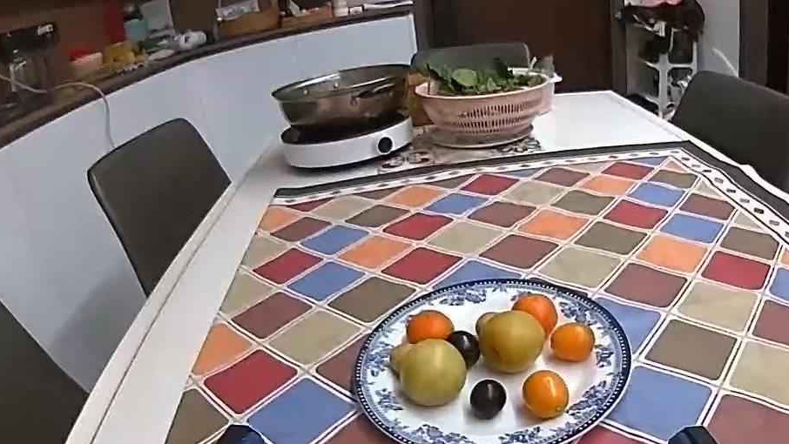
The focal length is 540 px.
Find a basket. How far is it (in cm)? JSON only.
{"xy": [474, 116], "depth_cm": 87.2}
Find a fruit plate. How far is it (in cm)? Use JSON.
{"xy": [445, 430], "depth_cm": 36.2}
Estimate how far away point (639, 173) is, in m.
0.77
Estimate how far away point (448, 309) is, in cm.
49.1
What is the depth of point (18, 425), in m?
0.58
